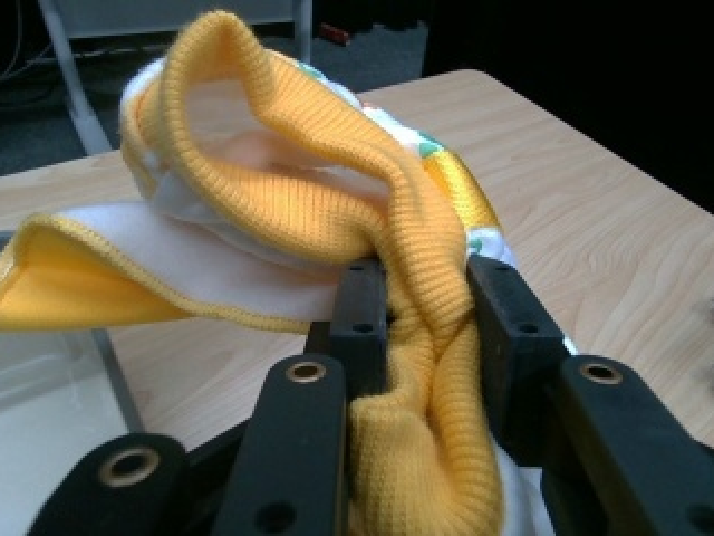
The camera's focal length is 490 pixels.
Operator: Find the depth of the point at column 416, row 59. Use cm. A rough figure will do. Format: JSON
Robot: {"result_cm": 221}
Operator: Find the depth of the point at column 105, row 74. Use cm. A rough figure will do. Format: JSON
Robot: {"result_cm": 170}
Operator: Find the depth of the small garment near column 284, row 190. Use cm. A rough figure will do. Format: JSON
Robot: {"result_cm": 11}
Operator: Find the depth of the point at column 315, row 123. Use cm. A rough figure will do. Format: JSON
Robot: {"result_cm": 10}
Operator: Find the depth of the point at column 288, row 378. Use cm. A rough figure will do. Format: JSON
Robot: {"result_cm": 7}
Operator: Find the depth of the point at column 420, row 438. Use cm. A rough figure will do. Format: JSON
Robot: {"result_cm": 7}
